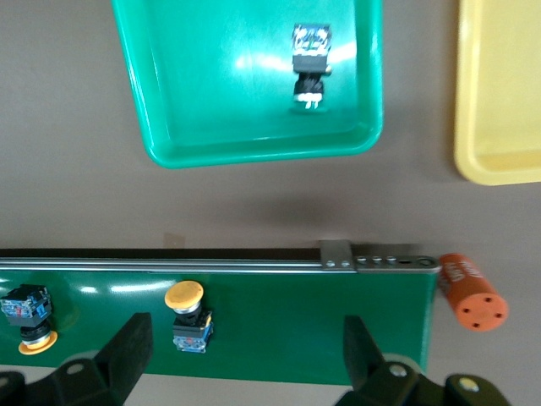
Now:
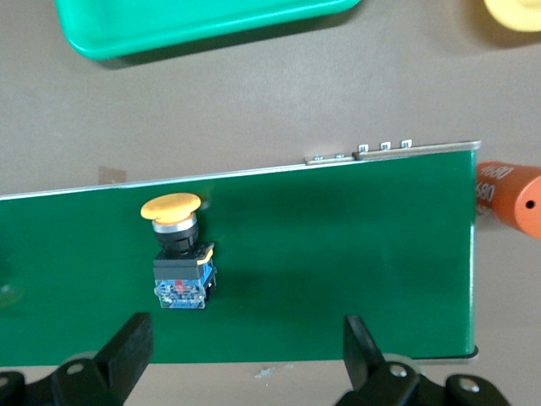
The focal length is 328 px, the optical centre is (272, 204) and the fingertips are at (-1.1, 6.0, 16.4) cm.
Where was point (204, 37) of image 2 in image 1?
[250, 161]
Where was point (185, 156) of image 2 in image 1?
[226, 232]
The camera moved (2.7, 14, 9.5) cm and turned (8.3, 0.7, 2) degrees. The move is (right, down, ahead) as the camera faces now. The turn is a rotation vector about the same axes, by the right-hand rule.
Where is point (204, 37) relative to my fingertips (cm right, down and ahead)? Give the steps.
Match in image 1: (250, 161)
Lens distortion: small
With the camera's turn undone = (250, 161) rotated by (-8.3, -0.7, -2) degrees = (246, 210)
Disparity in y = 210 - 37 = 173 px
Pixels from centre = 210 - 204 = 6 px
Depth = (focal length * move down - pixels from centre * move ahead) / disparity = (328 * 14 - 6 * 9.5) / 173 = (4592 - 57) / 173 = 4535 / 173 = 26.2 cm
Right of the camera = (x - centre x) * depth / focal length = (204 - 272) * 26.2 / 328 = -5.4 cm
Down from the camera = (y - centre y) * depth / focal length = (37 - 204) * 26.2 / 328 = -13.3 cm
From the fingertips = (right, down, depth) - fingertips = (-5.4, -13.3, 26.2) - (-1.1, 6.0, 16.4) = (-4.3, -19.3, 9.8) cm
If I closed now, would that point be between the fingertips? no
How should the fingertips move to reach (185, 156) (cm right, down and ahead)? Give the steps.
Match in image 1: (226, 232)
Lens distortion: small
With the camera's turn undone = (226, 232) rotated by (-8.3, -0.7, -2) degrees = (223, 283)
Disparity in y = 283 - 156 = 127 px
Pixels from centre = 283 - 204 = 79 px
Depth = (focal length * move down - pixels from centre * move ahead) / disparity = (328 * 14 - 79 * 9.5) / 127 = (4592 - 750.5) / 127 = 3841.5 / 127 = 30.2 cm
Right of the camera = (x - centre x) * depth / focal length = (185 - 272) * 30.2 / 328 = -8.0 cm
Down from the camera = (y - centre y) * depth / focal length = (156 - 204) * 30.2 / 328 = -4.4 cm
From the fingertips = (right, down, depth) - fingertips = (-8.0, -4.4, 30.2) - (-1.1, 6.0, 16.4) = (-6.9, -10.4, 13.8) cm
If I closed now, would that point be between the fingertips? no
